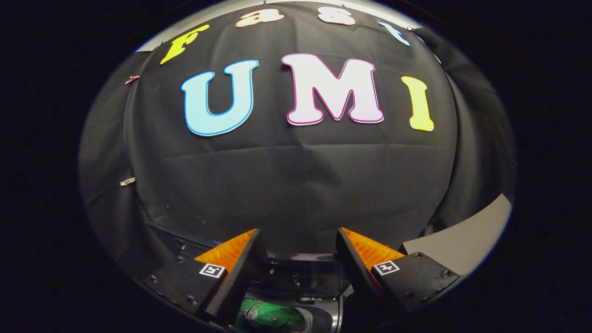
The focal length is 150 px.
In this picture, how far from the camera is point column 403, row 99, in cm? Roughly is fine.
Somewhere near 44 centimeters.
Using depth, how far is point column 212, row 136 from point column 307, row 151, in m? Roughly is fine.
Best guess: 0.35 meters.
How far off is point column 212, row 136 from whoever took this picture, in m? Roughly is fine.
It's 0.46 meters away.
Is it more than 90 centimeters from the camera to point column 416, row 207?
nope
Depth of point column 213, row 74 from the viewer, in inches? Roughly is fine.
I'd say 15 inches.
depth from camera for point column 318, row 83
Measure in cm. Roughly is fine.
Roughly 43 centimeters from the viewpoint.
